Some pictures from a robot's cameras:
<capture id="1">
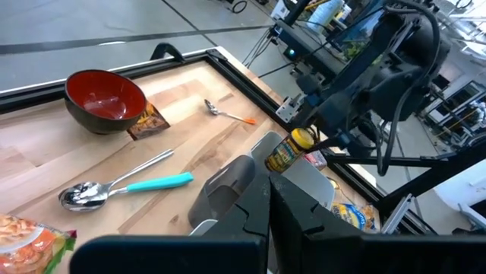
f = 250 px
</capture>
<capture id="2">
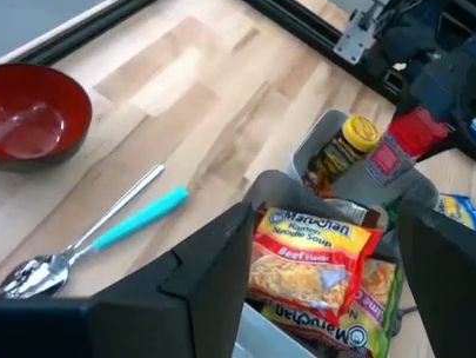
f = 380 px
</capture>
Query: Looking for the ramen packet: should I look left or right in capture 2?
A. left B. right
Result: B
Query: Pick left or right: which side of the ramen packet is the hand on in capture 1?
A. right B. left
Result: A
